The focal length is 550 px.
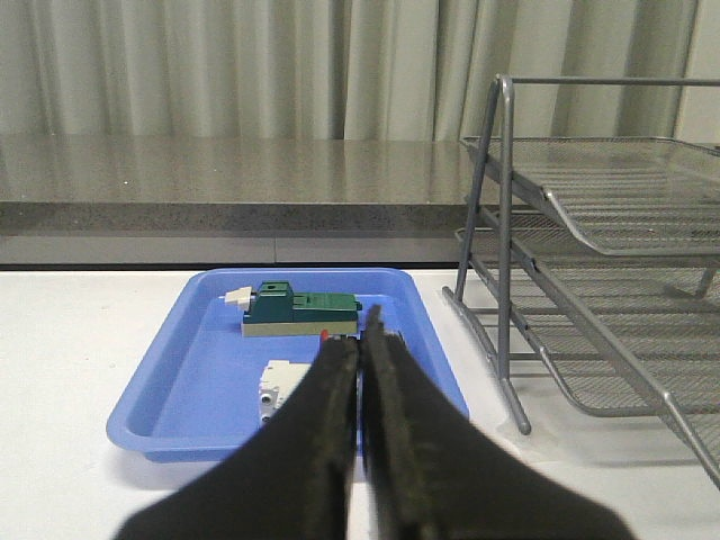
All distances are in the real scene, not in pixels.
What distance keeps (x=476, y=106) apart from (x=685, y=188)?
777 millimetres

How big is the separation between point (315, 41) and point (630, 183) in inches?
32.77

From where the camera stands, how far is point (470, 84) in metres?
1.26

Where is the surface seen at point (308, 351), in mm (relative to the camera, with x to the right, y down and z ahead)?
(-52, 105, 546)

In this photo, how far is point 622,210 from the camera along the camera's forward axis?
47.3 cm

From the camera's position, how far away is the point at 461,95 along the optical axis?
1.27m

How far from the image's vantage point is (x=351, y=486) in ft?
0.30

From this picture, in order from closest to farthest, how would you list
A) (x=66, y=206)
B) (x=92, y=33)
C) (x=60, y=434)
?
(x=60, y=434)
(x=66, y=206)
(x=92, y=33)

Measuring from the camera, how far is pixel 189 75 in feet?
4.05

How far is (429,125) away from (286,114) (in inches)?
13.15

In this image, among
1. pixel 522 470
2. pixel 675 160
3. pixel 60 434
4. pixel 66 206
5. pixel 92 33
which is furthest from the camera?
pixel 92 33

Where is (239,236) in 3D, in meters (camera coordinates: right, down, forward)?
(-0.163, -0.011, 0.739)

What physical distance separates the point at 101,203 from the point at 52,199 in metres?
0.07

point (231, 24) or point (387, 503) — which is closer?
point (387, 503)

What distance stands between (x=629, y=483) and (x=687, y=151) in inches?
16.38

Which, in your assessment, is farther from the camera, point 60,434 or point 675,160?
point 675,160

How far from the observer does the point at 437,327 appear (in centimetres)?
60.9

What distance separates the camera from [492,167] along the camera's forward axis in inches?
21.24

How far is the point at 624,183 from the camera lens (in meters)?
0.57

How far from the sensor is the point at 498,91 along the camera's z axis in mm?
489

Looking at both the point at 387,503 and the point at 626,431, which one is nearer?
the point at 387,503

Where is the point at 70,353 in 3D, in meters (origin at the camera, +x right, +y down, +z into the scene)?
(-0.282, 0.106, 0.540)

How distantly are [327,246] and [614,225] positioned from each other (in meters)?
0.40
